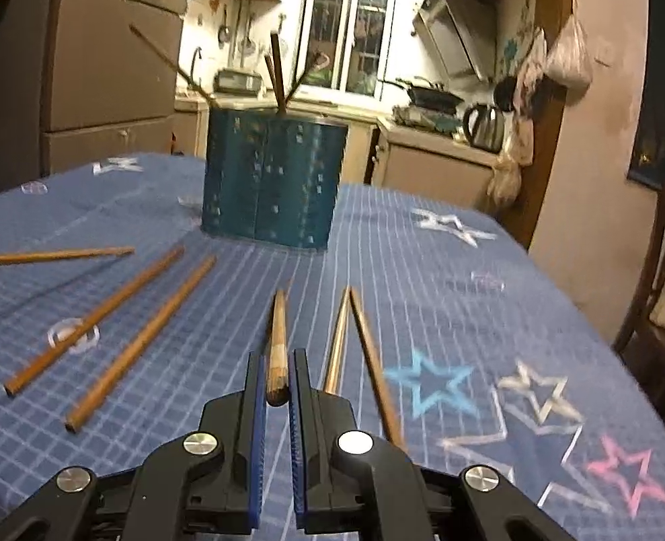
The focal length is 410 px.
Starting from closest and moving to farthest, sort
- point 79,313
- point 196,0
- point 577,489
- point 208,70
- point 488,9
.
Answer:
point 577,489, point 79,313, point 488,9, point 196,0, point 208,70

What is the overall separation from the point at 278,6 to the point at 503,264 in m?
3.39

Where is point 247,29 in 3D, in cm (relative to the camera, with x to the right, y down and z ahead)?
(-67.0, -206.9, 307.0)

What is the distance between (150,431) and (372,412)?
0.13m

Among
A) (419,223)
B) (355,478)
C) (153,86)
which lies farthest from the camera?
(153,86)

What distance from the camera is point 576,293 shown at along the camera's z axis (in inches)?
58.59

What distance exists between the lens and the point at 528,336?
357 mm

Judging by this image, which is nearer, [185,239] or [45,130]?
[185,239]

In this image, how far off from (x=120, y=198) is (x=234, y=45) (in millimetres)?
3172

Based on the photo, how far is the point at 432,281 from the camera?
43.8 cm

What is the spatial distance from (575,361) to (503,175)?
4.172 feet

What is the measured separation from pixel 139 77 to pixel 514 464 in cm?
121.8

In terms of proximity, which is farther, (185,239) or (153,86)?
(153,86)

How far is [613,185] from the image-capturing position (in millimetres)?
1309

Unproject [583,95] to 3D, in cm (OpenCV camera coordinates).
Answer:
(92.6, -60.1, 119.2)

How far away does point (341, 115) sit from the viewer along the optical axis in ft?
9.77

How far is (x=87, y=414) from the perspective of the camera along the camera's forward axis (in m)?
0.18

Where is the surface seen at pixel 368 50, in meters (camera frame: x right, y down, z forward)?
(0.372, -1.916, 3.282)

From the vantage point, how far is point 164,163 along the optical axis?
748 millimetres

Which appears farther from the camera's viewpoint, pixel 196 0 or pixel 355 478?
pixel 196 0

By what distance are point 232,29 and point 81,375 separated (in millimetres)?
3493

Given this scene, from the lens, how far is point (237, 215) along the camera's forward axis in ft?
1.44

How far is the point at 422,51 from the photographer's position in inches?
121.29
